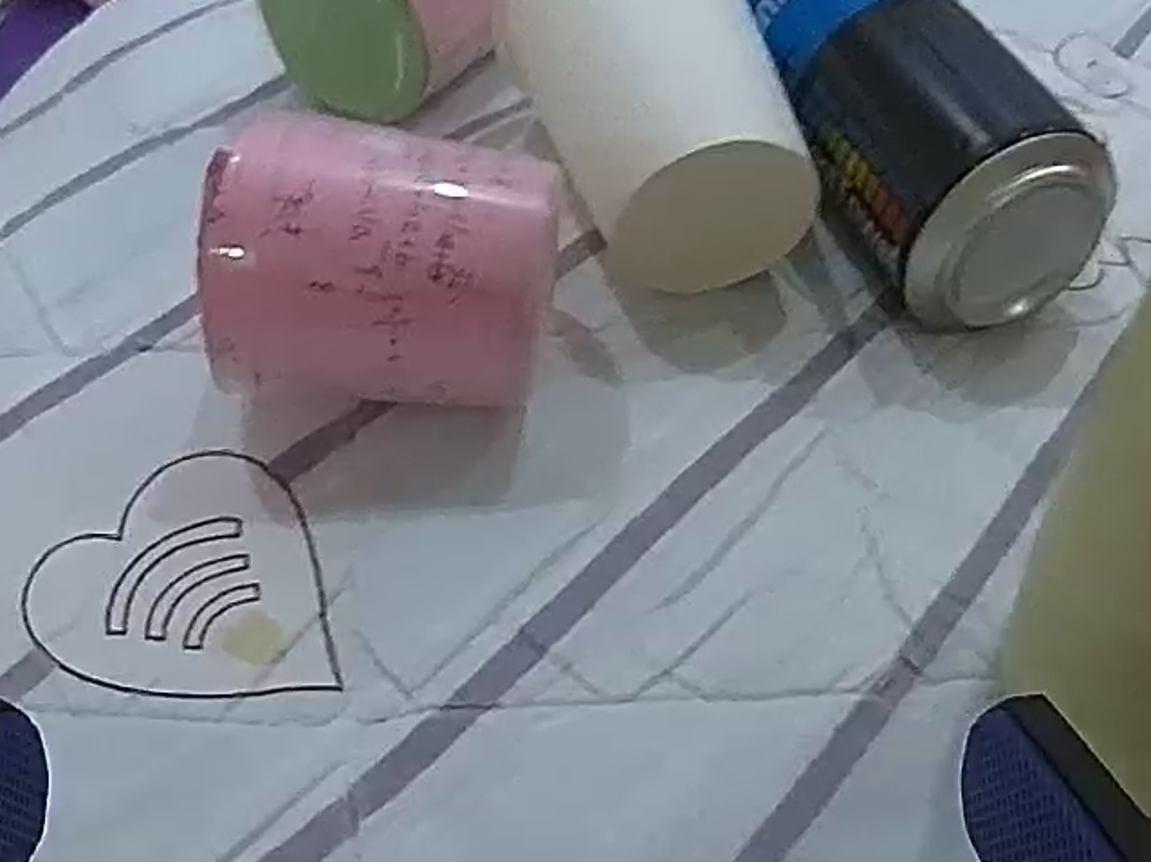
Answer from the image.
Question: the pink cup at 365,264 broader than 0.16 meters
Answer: No.

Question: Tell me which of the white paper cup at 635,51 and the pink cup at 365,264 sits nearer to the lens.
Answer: The pink cup, by the look of it.

